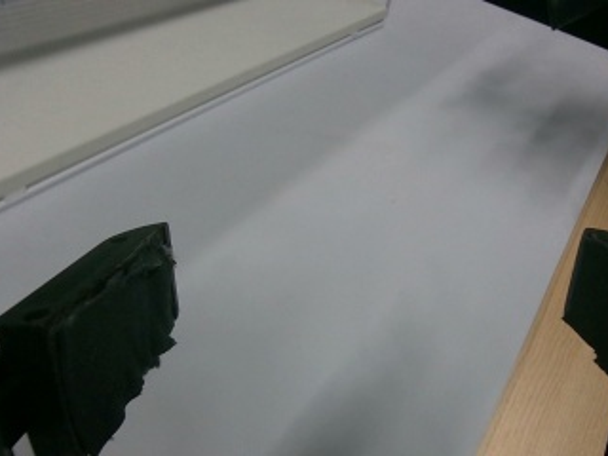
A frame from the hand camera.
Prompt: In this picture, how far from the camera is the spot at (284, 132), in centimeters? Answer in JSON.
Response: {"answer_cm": 26.1}

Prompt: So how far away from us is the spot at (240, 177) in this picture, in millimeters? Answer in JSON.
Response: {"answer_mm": 229}

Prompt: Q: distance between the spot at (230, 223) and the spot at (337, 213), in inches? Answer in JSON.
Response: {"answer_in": 2.2}

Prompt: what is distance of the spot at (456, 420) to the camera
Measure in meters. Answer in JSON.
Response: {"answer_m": 0.155}

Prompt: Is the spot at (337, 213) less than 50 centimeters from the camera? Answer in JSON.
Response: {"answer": true}

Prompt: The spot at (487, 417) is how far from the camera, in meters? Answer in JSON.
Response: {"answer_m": 0.157}

